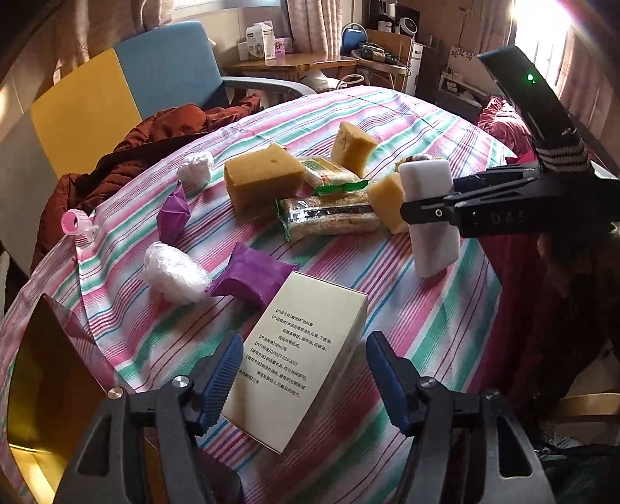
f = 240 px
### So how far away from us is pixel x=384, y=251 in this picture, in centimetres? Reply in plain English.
The range from the camera to pixel x=384, y=251 is 21.9 cm.

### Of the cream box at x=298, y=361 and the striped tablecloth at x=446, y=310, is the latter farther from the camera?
Yes.

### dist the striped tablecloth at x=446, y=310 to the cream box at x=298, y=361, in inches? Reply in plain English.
The estimated distance from the cream box at x=298, y=361 to the striped tablecloth at x=446, y=310 is 5.8 in.

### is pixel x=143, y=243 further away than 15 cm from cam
Yes.

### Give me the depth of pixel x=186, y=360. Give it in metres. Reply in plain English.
Pixel x=186, y=360 lies at roughly 0.165 m from the camera.

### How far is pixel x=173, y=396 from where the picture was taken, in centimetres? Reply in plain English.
The camera is separated from pixel x=173, y=396 by 6.6 cm.

